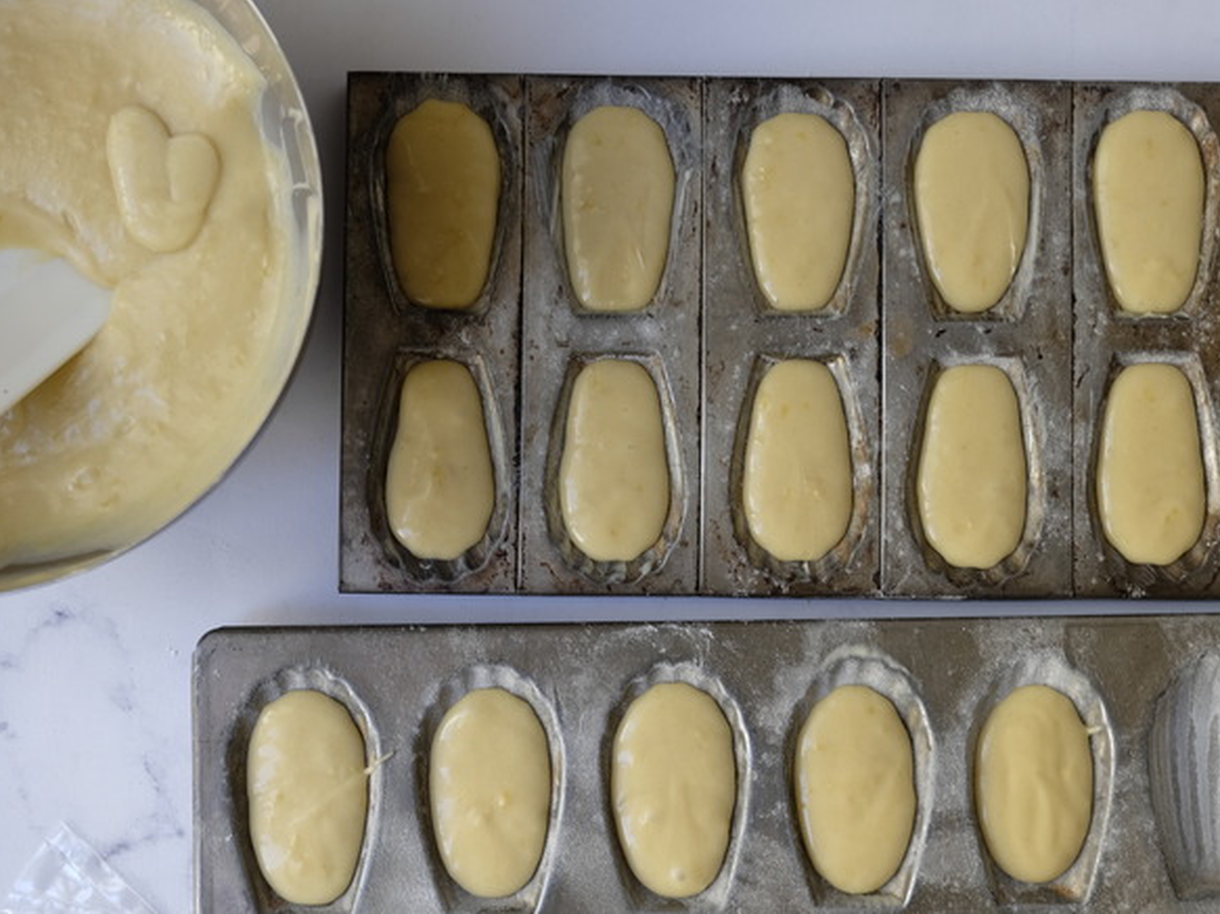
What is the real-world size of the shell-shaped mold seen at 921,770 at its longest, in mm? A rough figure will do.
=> Roughly 78 mm at its longest.
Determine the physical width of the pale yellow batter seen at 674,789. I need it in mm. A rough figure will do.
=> About 37 mm.
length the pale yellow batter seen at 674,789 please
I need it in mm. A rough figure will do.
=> Best guess, 64 mm.
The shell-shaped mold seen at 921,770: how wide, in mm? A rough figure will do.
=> Around 44 mm, I'd say.
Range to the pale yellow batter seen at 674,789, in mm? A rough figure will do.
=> It's roughly 560 mm from the lens.
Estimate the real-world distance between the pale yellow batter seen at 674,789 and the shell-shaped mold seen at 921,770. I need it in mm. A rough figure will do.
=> Approximately 75 mm.
